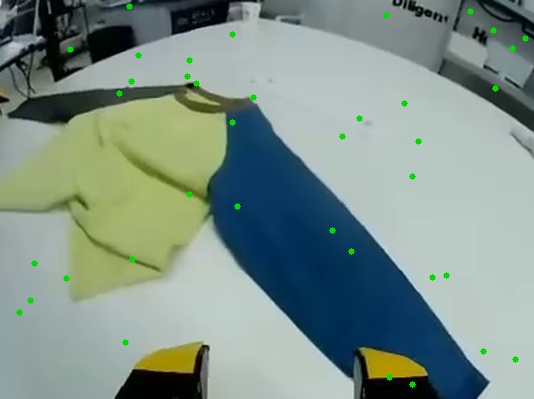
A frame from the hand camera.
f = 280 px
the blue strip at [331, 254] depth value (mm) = 245
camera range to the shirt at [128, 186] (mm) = 290
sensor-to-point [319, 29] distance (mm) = 2173
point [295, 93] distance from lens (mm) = 475
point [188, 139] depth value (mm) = 348
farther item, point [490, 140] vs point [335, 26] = point [335, 26]
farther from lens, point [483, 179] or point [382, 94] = point [382, 94]
